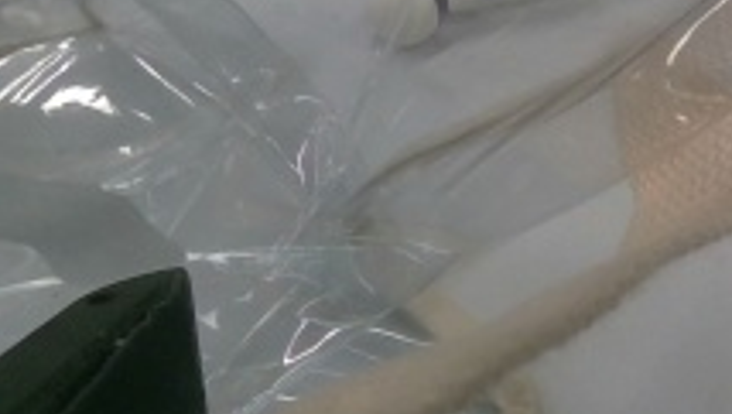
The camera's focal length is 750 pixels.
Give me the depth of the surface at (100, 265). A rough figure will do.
~0.21 m

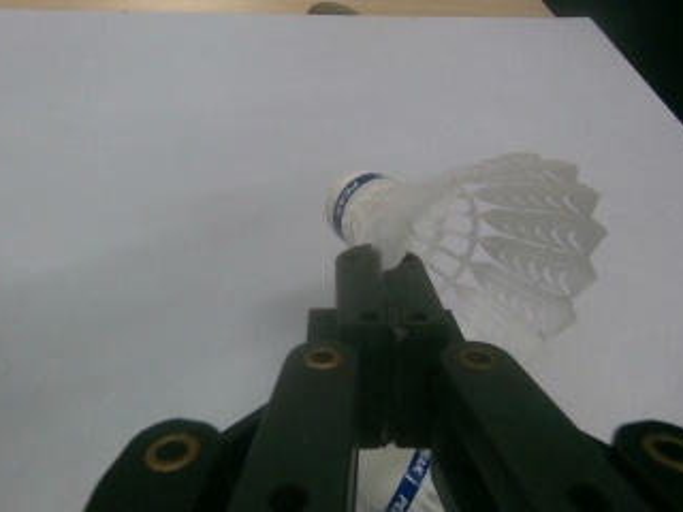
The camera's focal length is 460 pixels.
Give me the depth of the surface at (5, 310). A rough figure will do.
~0.17 m

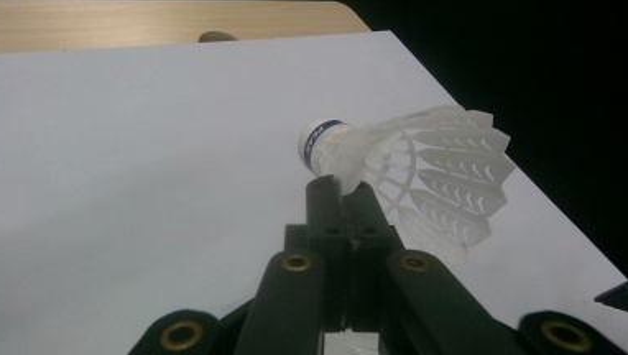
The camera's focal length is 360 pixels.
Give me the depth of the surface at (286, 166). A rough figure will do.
~0.30 m

